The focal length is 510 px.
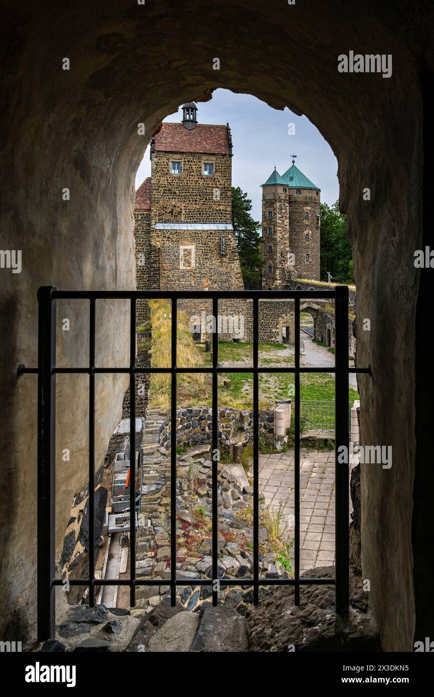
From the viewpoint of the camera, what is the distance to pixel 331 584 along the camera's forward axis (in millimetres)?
2693

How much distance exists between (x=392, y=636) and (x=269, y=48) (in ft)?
10.1

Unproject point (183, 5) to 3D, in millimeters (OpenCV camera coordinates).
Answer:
(-168, -1724, 2543)

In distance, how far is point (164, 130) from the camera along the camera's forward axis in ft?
88.1

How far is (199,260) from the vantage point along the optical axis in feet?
88.1

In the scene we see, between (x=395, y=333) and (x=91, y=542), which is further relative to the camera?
(x=91, y=542)

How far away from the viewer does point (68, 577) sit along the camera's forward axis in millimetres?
3994

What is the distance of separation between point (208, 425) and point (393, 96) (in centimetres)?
1119

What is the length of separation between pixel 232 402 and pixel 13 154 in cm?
1155

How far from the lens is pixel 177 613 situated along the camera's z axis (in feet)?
10.1

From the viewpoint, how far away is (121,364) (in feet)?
15.2

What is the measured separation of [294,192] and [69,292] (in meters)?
50.0

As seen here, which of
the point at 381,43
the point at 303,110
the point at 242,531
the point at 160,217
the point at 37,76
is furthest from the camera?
the point at 160,217

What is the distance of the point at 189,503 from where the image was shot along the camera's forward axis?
838 cm

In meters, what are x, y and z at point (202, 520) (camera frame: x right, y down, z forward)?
(-0.23, 2.66, 7.82)

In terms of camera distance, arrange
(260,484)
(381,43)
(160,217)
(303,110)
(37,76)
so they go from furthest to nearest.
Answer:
1. (160,217)
2. (260,484)
3. (303,110)
4. (37,76)
5. (381,43)

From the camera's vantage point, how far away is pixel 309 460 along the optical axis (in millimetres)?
12398

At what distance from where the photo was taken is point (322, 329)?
2903 centimetres

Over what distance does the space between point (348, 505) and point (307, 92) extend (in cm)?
245

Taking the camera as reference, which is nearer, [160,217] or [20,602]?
[20,602]

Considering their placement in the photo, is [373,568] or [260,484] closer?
[373,568]

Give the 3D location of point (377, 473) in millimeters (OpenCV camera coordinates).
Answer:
(788, 611, 2479)

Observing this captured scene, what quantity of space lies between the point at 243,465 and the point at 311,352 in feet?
41.8
